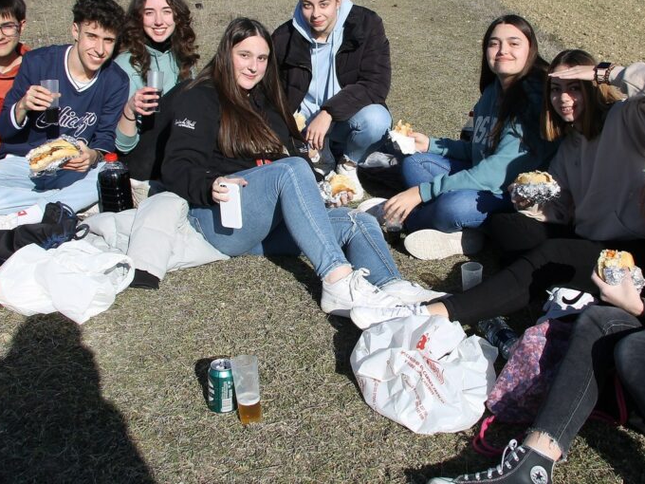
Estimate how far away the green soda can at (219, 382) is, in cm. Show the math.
Opposite edges: (218, 358), (221, 413)
True size ~ 23.6 cm
Size in the image = sqrt((221 - 218)**2 + (413 - 358)**2) = 55 px
Focal length ~ 690 px
Distance from the camera = focal length * true size / size in the image = 690 * 23.6 / 55 = 296.1 cm
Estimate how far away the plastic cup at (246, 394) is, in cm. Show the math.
Opposite edges: (243, 354), (251, 424)
True size ~ 29.9 cm
Size in the image = sqrt((251 - 243)**2 + (424 - 354)**2) = 70 px
Distance from the camera = focal length * true size / size in the image = 690 * 29.9 / 70 = 294.7 cm
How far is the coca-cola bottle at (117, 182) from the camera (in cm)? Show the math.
Opposite edges: (109, 153), (117, 212)
True size ~ 39.3 cm
Size in the image = sqrt((117 - 109)**2 + (212 - 153)**2) = 60 px
Distance from the camera = focal length * true size / size in the image = 690 * 39.3 / 60 = 451.9 cm
